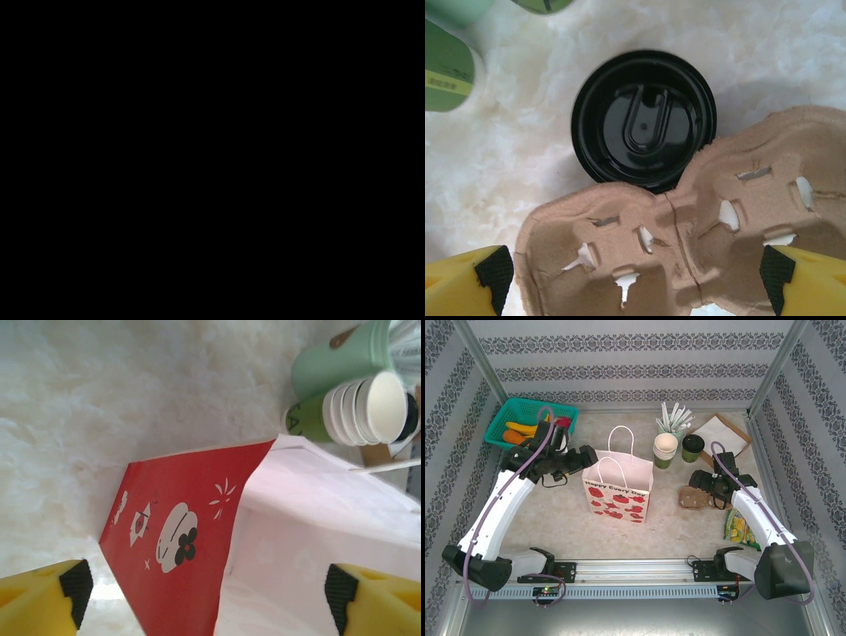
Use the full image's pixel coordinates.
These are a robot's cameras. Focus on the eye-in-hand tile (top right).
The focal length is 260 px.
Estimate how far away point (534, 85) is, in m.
0.21
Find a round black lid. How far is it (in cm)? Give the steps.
Position in the image: (642, 118)
Edge pixels: (574, 105), (715, 133)
Size in pixels = √((715 − 574)² + (133 − 105)²) = 144 px
True size ≈ 8.9 cm
Distance = focal length × true size / size in pixels = 260 × 8.9 / 144 = 16.1 cm
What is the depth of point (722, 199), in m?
0.18
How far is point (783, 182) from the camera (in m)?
0.17
